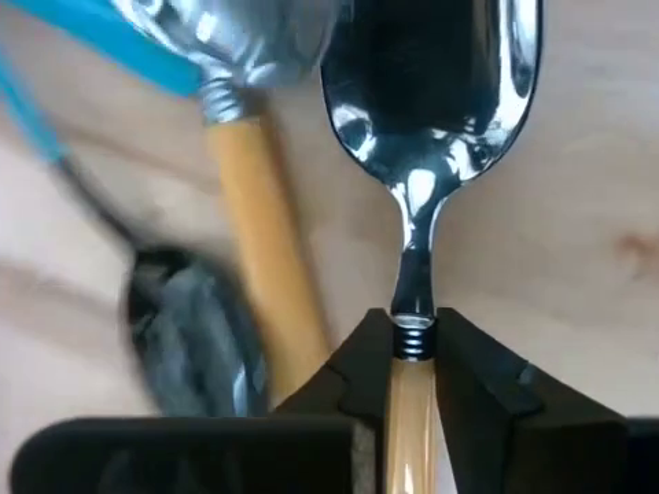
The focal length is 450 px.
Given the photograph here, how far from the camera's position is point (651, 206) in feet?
0.339

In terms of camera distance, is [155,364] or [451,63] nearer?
[451,63]

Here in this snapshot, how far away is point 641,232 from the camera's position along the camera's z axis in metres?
0.106

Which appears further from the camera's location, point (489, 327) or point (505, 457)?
point (489, 327)

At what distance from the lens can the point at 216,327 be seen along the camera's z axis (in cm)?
12.0

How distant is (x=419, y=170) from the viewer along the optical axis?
97 mm

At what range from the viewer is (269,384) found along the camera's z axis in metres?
0.125

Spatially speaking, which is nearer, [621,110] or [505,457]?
[505,457]

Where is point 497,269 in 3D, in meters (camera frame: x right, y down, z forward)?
(0.045, 0.006, 0.116)

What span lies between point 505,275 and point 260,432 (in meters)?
0.097

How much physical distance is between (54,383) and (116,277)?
0.171 ft

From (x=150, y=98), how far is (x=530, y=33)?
0.304 feet

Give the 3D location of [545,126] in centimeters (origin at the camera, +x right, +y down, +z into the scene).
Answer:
(5.2, -2.9, 10.3)

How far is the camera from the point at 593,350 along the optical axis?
11.9 cm

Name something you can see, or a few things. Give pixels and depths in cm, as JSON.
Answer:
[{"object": "orange handle", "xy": [408, 360], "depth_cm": 9.6}, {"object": "orange-handled spoon", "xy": [426, 83], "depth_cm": 9.4}]

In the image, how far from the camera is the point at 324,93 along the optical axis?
0.328ft

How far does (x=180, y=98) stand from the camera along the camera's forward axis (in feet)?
0.386

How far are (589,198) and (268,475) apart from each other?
0.103m
